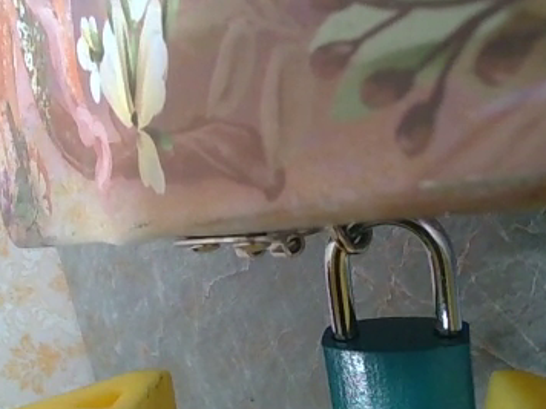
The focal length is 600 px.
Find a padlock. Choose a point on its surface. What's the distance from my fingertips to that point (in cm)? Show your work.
Where the fingertips would meet: pixel (330, 394), depth ≈ 9.3 cm
Padlock: pixel (399, 395), depth ≈ 9.6 cm
Ahead = object depth − fingertip depth = 9.6 − 9.3 = 0.3 cm
Right of the fingertips ≈ 1.1 cm
Down from the fingertips ≈ 0.1 cm
Straight-line distance = √(ahead² + right² + down²) = √(0.3² + 1.1² + 0.1²) = 1.1 cm
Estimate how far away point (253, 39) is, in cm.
6.2
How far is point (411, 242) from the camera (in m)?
0.167
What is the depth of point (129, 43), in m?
0.079
